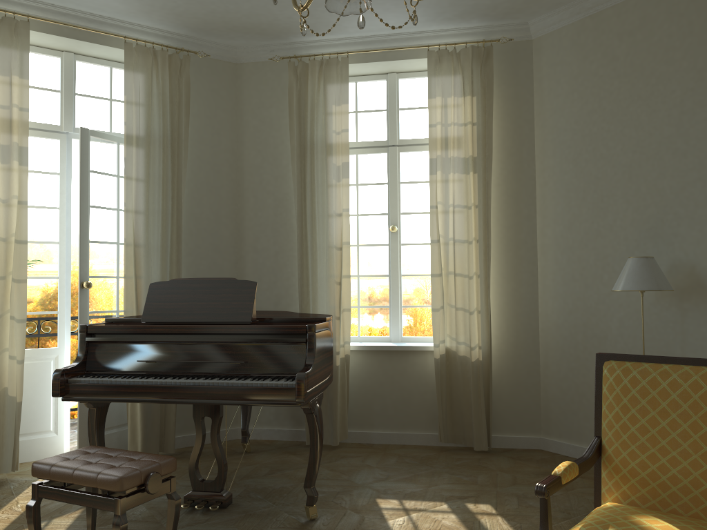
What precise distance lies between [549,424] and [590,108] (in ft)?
8.46

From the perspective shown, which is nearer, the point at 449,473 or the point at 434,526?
the point at 434,526

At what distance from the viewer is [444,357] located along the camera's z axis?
5170 mm

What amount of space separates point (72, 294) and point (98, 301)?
7.31 m

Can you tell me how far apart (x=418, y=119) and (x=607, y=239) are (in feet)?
6.80

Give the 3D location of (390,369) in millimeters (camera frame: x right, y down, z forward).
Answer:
(325, 921, 5389)

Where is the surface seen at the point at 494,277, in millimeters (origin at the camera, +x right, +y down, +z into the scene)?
(1213, 104, 5259)

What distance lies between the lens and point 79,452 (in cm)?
304

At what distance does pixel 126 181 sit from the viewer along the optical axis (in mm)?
4972

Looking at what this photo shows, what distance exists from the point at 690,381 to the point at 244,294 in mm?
2446

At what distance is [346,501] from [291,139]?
3083 mm

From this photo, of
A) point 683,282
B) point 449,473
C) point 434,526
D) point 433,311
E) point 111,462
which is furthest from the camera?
point 433,311

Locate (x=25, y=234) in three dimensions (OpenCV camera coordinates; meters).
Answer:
(-2.43, -0.23, 4.54)

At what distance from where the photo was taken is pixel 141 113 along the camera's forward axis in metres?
5.06

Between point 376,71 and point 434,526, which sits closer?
point 434,526

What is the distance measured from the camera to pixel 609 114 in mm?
4667

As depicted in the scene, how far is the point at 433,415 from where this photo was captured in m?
5.31

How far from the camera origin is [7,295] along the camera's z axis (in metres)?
4.54

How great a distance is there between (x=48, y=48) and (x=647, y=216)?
4.95 metres

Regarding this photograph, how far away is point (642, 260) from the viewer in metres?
4.03

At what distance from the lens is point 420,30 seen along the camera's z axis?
17.5 feet

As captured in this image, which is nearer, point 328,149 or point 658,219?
point 658,219

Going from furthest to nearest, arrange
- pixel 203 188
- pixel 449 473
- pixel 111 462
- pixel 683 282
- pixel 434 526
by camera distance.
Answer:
pixel 203 188 → pixel 449 473 → pixel 683 282 → pixel 434 526 → pixel 111 462
